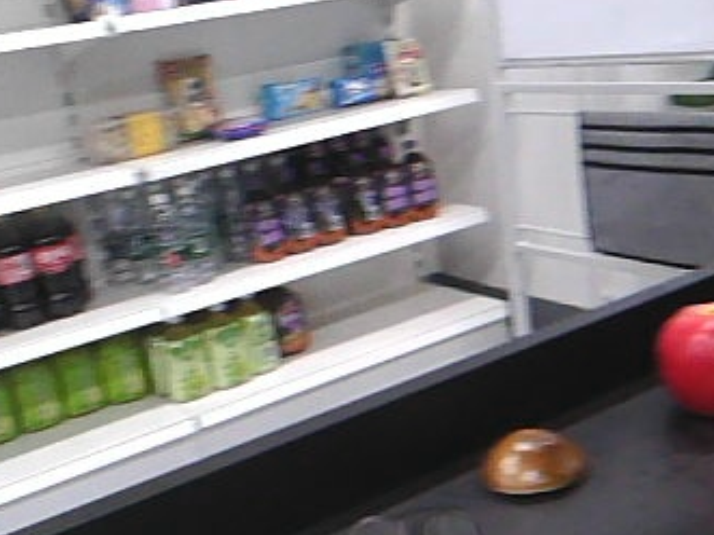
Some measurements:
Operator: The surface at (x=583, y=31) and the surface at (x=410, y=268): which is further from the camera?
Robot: the surface at (x=410, y=268)
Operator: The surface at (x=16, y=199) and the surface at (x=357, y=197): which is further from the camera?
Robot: the surface at (x=357, y=197)
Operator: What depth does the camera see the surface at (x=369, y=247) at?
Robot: approx. 2.66 meters
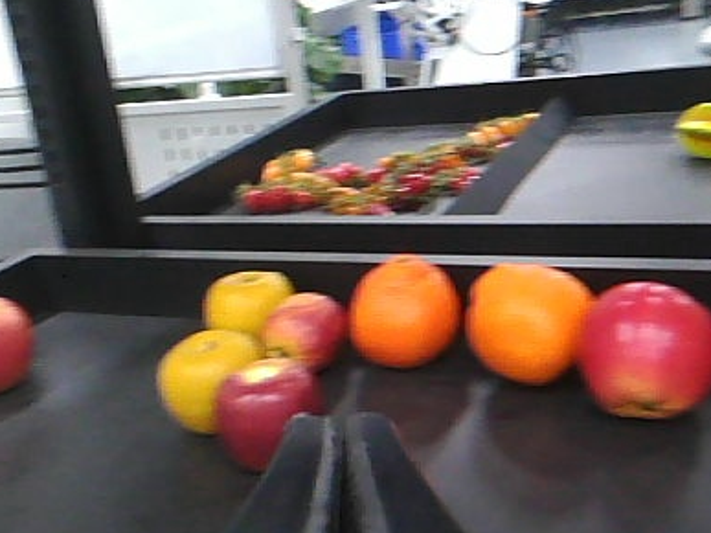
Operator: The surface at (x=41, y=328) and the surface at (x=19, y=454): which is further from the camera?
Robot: the surface at (x=41, y=328)
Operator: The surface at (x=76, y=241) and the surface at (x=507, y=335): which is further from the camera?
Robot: the surface at (x=76, y=241)
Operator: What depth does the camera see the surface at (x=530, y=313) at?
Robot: approx. 0.69 meters
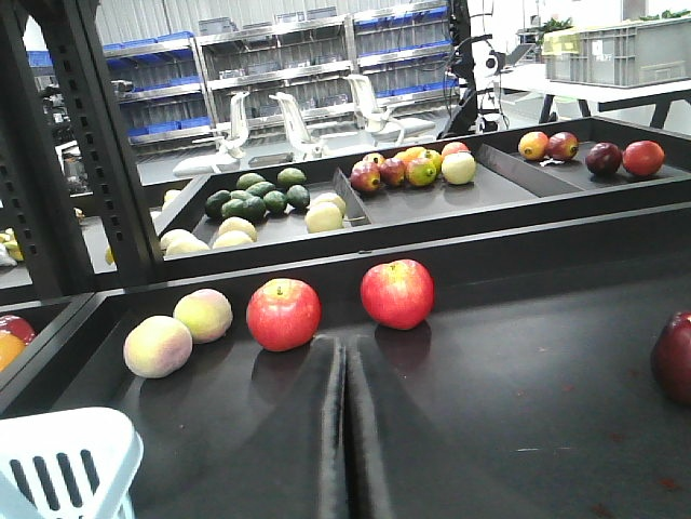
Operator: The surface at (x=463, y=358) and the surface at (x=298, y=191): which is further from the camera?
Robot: the surface at (x=298, y=191)
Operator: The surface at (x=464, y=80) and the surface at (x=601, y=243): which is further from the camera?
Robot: the surface at (x=464, y=80)
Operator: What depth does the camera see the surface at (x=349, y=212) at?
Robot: approx. 1.22 meters
